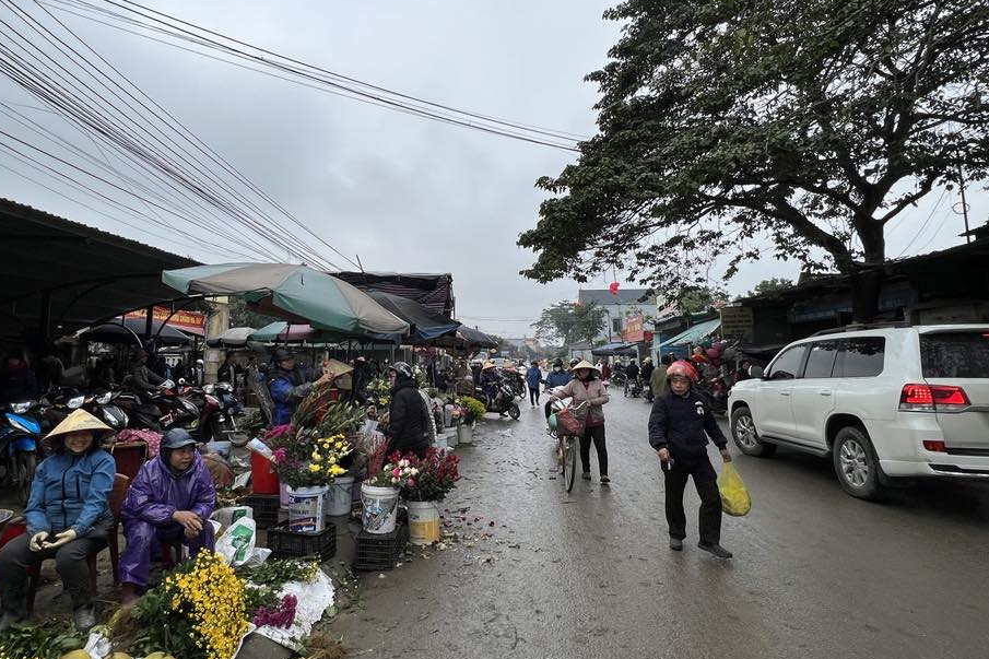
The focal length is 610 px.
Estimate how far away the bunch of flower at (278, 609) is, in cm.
364.6
